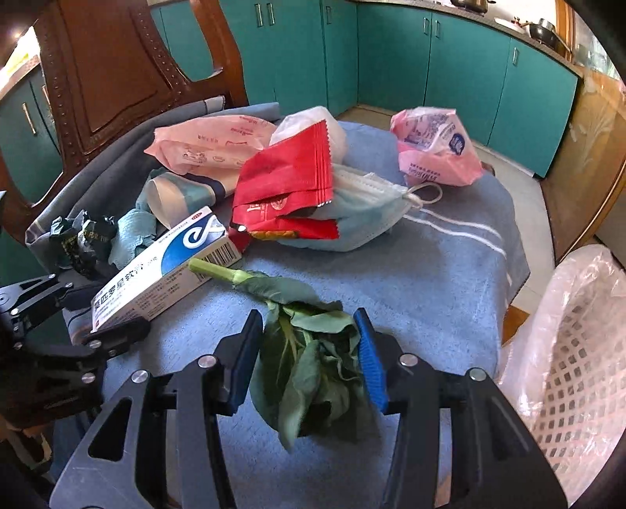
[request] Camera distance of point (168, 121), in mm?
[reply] 229 mm
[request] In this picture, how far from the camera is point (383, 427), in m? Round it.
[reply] 0.09 m
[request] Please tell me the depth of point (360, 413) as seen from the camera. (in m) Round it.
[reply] 0.10 m
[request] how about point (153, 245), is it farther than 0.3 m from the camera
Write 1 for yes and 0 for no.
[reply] 0
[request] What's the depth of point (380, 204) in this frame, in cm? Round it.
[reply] 13 cm
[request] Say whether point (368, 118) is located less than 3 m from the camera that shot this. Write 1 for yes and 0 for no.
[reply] 1
